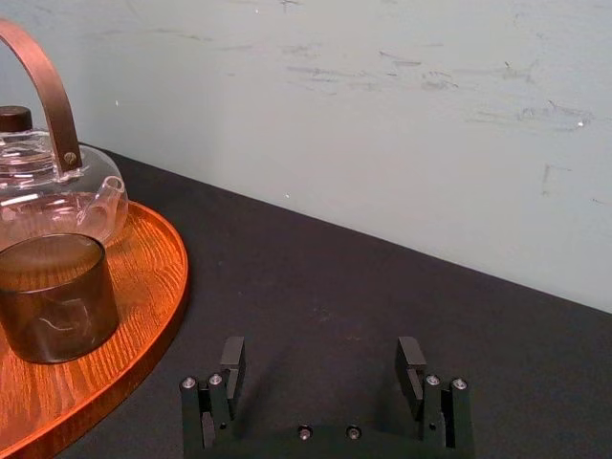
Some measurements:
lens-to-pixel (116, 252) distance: 35.2 centimetres
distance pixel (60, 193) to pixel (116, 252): 7.9 centimetres
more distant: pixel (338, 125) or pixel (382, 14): pixel (338, 125)
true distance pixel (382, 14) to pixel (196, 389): 32.7 centimetres
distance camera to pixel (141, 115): 51.2 centimetres
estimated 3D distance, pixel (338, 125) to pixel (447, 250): 17.0 centimetres
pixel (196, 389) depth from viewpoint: 14.8 centimetres
